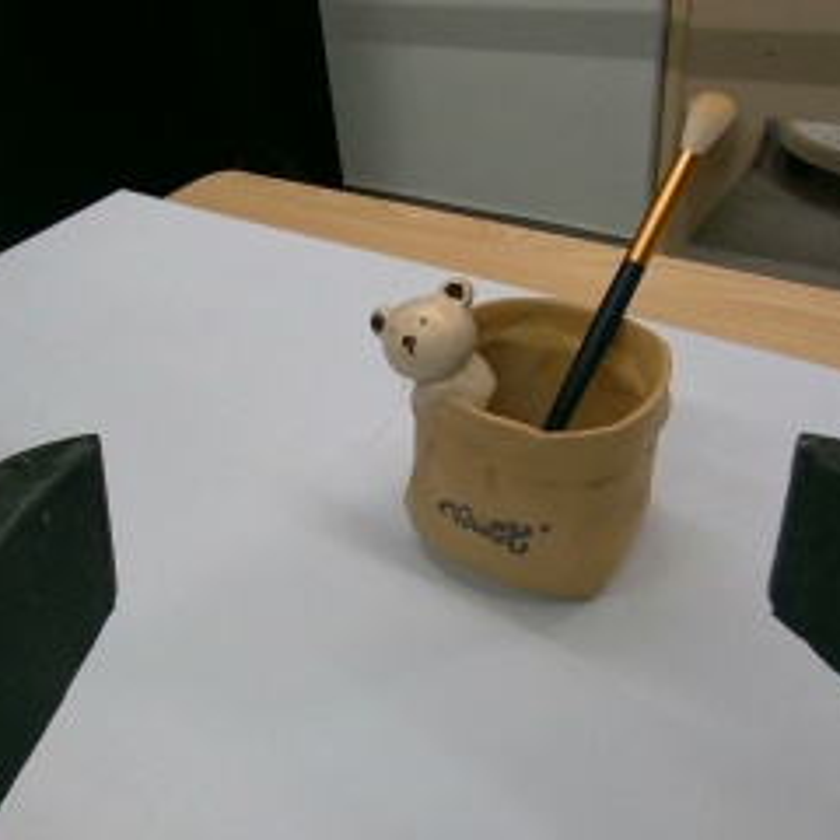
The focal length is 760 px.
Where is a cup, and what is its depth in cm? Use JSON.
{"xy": [526, 498], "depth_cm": 22.4}
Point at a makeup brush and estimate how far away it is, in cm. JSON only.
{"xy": [712, 110], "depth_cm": 21.9}
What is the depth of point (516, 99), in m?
1.459
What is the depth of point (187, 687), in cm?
24.9
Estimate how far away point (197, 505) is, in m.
0.315
